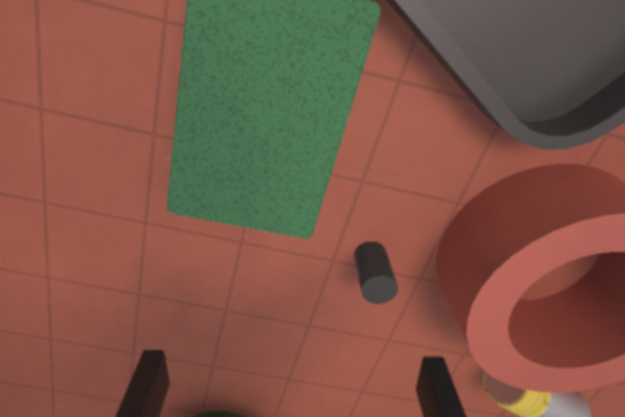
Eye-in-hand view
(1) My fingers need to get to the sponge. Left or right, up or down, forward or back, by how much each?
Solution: 13 millimetres left, 76 millimetres up and 70 millimetres forward.
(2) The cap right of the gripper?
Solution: Yes.
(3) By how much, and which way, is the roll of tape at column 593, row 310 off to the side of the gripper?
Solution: 170 millimetres right.
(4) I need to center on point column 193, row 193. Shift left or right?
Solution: Left.
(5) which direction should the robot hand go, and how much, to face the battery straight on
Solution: 156 millimetres right and 119 millimetres down.
